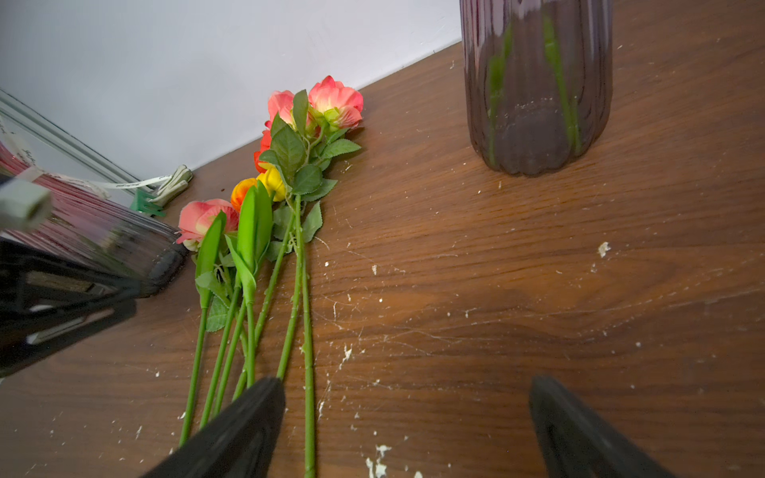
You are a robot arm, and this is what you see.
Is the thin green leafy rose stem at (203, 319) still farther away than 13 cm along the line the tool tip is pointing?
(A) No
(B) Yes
B
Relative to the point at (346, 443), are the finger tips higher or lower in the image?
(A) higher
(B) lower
A
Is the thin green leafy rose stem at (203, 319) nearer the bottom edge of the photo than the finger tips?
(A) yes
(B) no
B
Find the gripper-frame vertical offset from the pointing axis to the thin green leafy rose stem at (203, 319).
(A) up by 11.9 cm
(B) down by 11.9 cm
B
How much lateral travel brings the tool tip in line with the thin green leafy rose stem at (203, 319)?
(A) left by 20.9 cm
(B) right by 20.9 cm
A
